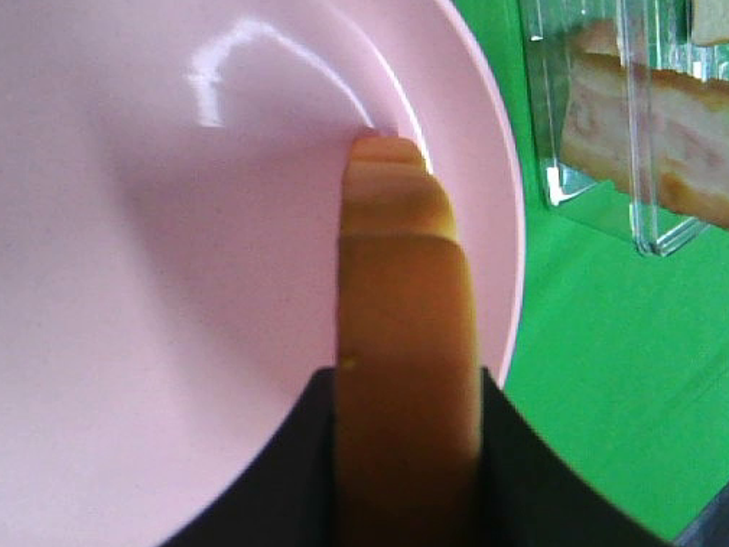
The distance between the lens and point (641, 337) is 13.0 inches.
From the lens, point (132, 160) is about 6.5 inches away.
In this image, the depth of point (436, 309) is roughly 3.5 inches.
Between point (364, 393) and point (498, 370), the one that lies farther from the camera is point (498, 370).
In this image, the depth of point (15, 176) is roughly 5.9 inches.
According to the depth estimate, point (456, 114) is 7.7 inches from the camera.
